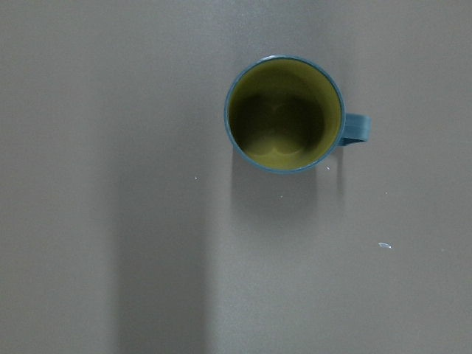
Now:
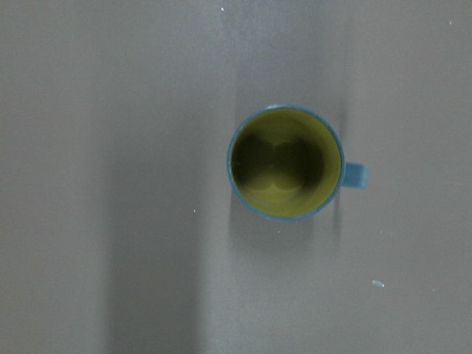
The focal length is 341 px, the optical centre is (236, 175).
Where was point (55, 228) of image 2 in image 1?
[59, 201]
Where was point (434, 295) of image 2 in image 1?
[444, 256]
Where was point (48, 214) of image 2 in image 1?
[51, 186]
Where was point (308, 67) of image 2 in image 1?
[306, 28]
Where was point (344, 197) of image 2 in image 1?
[348, 160]
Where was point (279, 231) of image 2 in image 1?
[282, 196]
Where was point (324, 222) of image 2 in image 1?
[327, 185]
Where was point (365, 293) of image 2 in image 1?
[372, 256]
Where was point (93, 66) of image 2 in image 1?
[90, 37]
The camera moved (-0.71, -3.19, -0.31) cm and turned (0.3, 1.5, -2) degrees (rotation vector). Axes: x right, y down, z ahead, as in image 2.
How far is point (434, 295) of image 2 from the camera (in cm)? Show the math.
Match in image 1: (444, 256)
Lens distortion: small
With the camera's turn undone = (444, 256) rotated by (-0.3, -1.5, 2) degrees = (429, 264)
Parallax in y = 264 - 295 = -31 px
Pixels from centre = 264 - 175 = 89 px
Depth = (focal length * move down - pixels from centre * move ahead) / parallax = (341 * (-3.19) - 89 * (-0.31)) / (-31) = (-1087.79 - (-27.59)) / (-31) = -1060.2 / (-31) = 34.2 cm
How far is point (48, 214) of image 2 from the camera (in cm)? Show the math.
Match in image 1: (51, 186)
Lens distortion: small
With the camera's turn undone = (51, 186) rotated by (-0.3, -1.5, 2) degrees = (39, 181)
Parallax in y = 181 - 214 = -33 px
Pixels from centre = 181 - 175 = 6 px
Depth = (focal length * move down - pixels from centre * move ahead) / parallax = (341 * (-3.19) - 6 * (-0.31)) / (-33) = (-1087.79 - (-1.86)) / (-33) = -1085.93 / (-33) = 32.9 cm
